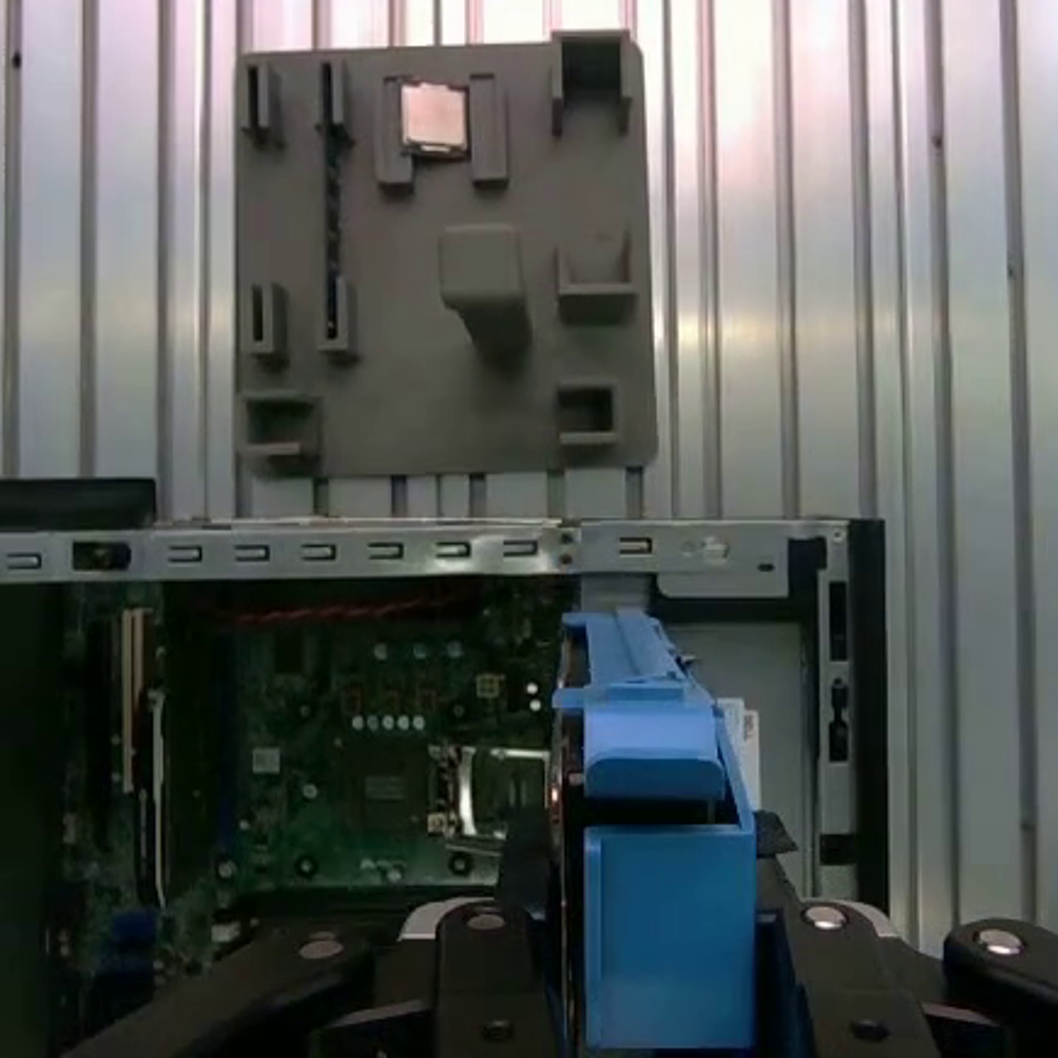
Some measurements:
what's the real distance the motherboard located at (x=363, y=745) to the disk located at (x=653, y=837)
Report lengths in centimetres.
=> About 37.5 cm.
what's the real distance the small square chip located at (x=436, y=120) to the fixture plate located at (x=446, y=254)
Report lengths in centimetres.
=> About 16.7 cm.
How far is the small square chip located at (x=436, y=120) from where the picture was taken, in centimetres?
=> About 48.1 cm.
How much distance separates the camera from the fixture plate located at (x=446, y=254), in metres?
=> About 0.349 m.
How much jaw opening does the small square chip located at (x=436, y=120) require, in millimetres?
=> About 33 mm.
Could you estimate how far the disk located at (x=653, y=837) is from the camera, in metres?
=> About 0.120 m.
